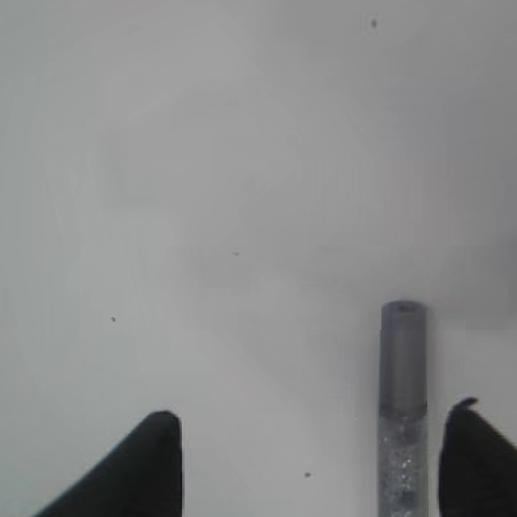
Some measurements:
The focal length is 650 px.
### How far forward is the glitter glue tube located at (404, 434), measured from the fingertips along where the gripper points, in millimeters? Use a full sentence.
In the pointing direction, the distance still to close between the jaws and the glitter glue tube located at (404, 434) is 58mm.

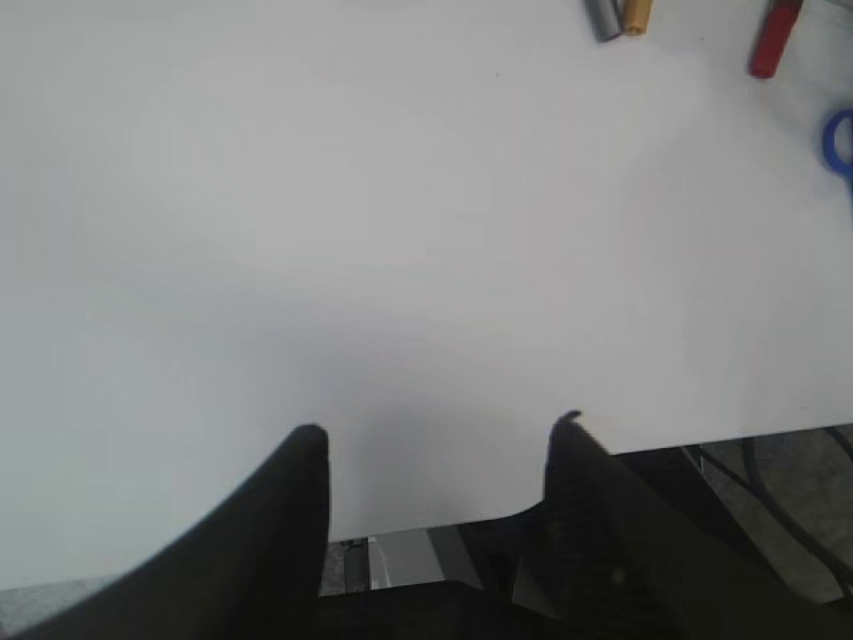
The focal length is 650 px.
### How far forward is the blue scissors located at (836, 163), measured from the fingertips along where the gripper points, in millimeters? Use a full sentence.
In the pointing direction, the distance still to close between the jaws and the blue scissors located at (836, 163) is 256mm.

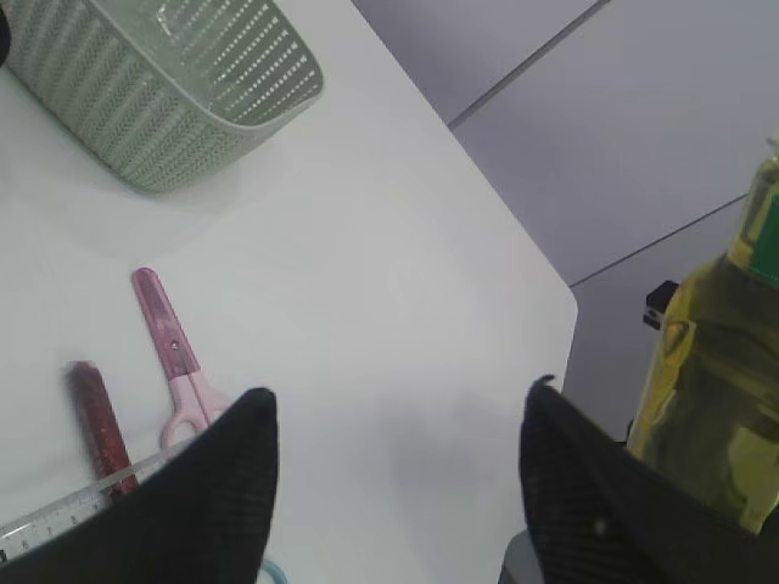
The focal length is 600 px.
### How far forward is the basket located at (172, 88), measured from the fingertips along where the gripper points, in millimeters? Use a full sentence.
In the pointing direction, the distance still to close between the jaws and the basket located at (172, 88) is 224mm.

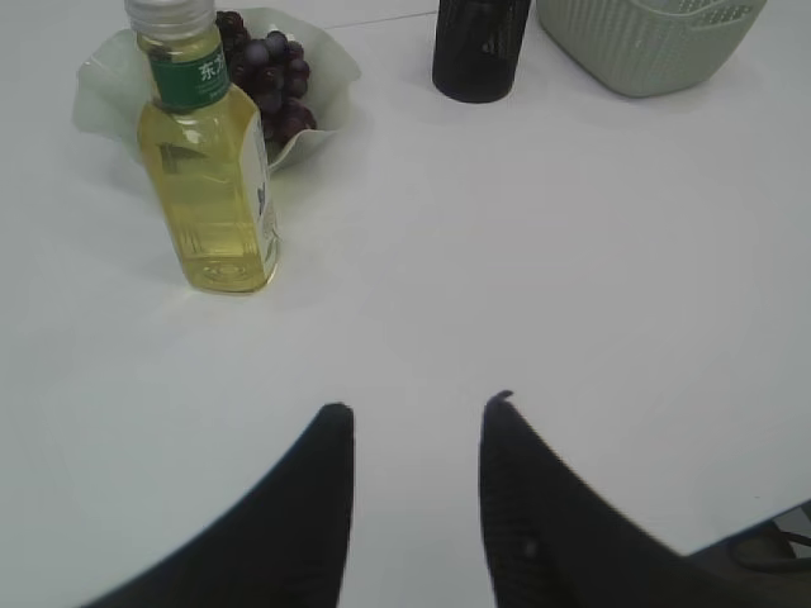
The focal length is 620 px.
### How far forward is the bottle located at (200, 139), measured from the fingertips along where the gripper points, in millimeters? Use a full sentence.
In the pointing direction, the distance still to close between the jaws and the bottle located at (200, 139) is 243mm.

